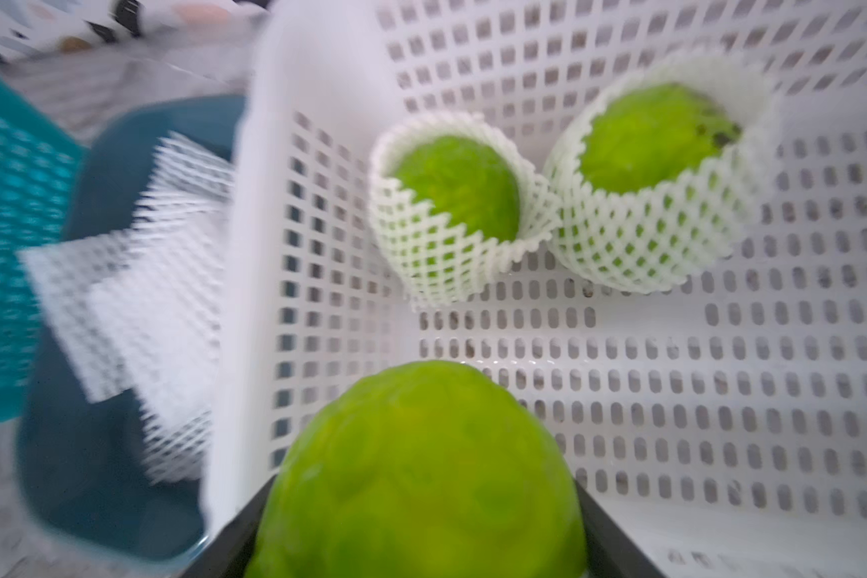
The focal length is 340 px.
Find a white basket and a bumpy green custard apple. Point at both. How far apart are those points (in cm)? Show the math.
White basket: at (719, 397), depth ≈ 16.5 cm
Bumpy green custard apple: at (455, 171), depth ≈ 14.3 cm
Offset across the image ≈ 16.2 cm
Depth offset = 16.5 − 14.3 = 2.2 cm
Total distance = √(offset across the image² + depth offset²) = √(16.2² + 2.2²) = 16.3 cm
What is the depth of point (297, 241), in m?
0.14
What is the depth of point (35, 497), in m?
0.19
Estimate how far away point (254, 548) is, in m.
0.07
